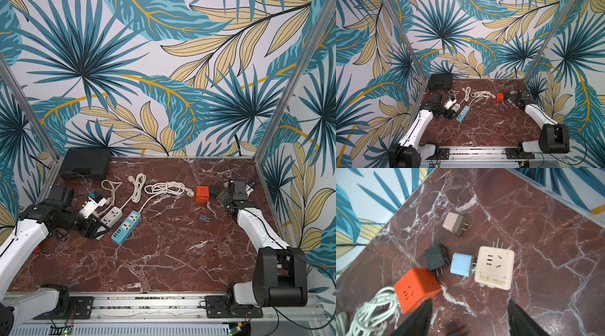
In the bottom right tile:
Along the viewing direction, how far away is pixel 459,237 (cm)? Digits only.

24.2

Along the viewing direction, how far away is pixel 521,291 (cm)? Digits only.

18.1

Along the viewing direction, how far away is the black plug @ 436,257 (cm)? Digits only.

21.8

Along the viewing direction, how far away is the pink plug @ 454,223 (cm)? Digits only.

22.3

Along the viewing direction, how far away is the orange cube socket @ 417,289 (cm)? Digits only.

17.9

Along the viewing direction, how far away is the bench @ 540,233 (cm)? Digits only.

19.0

